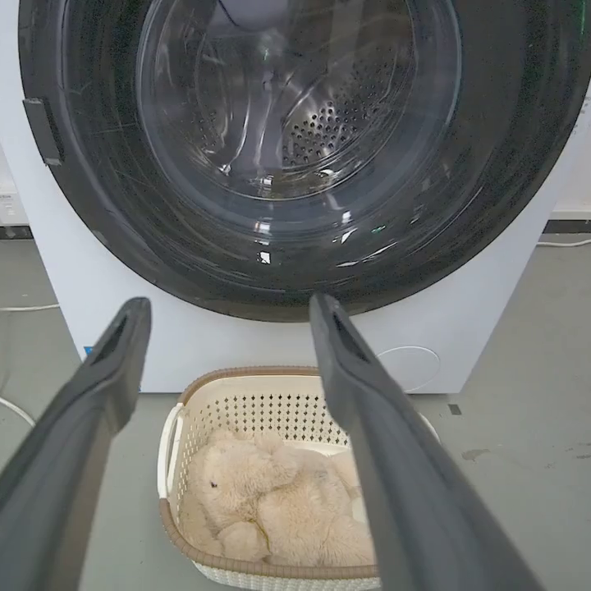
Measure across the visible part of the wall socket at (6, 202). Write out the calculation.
Physical size ≈ 11.0 cm
Endpoints: (0, 185), (15, 225)
Size in the image = √((15 - 0)² + (225 - 185)²) = 43 px
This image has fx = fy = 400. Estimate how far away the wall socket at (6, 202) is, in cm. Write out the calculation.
Depth = focal length · physical size / size in the image = 400 · 11.0 / 43 = 102.3 cm
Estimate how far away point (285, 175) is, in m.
0.47
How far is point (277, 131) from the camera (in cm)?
44.4
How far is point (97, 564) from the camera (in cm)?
50.2
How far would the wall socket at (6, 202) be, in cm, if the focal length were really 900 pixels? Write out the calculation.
Depth = focal length · physical size / size in the image = 900 · 11.0 / 43 = 230.2 cm
